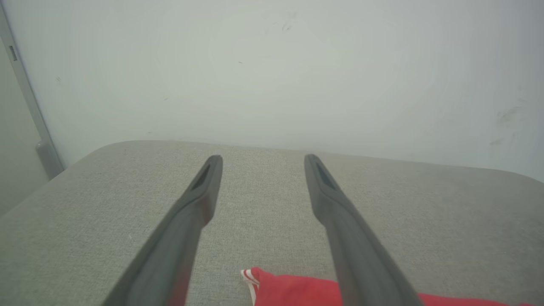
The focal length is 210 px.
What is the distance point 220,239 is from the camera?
24.7cm

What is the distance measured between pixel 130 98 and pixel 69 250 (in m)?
0.480

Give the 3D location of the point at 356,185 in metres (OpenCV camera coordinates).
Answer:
(0.151, 0.072, 0.368)

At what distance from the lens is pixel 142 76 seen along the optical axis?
1.836ft

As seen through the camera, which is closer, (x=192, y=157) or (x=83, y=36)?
(x=192, y=157)

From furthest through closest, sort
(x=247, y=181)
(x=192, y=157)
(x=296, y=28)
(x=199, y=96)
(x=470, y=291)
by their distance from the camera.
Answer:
1. (x=199, y=96)
2. (x=296, y=28)
3. (x=192, y=157)
4. (x=247, y=181)
5. (x=470, y=291)

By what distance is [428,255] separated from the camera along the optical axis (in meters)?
0.251

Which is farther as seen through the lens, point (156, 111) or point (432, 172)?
point (156, 111)

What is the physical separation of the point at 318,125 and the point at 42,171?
89.9cm

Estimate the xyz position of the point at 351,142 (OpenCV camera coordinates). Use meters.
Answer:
(0.249, -0.008, 0.648)

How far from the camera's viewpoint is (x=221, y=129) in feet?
2.066

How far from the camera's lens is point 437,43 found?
0.521 meters

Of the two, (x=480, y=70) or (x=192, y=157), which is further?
(x=480, y=70)

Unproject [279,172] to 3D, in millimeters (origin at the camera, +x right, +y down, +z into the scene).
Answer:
(17, 51, 390)

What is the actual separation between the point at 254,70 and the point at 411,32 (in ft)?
1.333

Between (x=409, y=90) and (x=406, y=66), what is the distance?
6.7 cm

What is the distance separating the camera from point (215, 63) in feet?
1.784

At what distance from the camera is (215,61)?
54.2 cm

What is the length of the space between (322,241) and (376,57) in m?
0.493

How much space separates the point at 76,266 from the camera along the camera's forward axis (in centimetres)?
20.4

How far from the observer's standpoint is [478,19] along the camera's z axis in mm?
492

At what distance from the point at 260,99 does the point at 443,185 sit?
18.16 inches

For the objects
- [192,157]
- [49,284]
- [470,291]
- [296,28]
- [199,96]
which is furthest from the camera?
[199,96]
